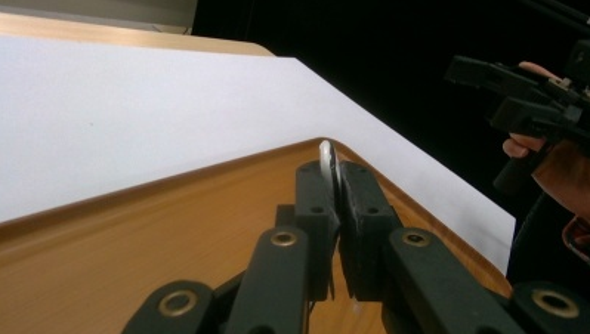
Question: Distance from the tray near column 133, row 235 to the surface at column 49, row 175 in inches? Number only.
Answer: 2.8

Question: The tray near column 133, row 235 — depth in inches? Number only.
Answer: 7.8

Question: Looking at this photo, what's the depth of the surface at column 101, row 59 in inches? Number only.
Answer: 13.4

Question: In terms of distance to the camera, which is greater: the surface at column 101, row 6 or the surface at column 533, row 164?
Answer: surface at column 101, row 6

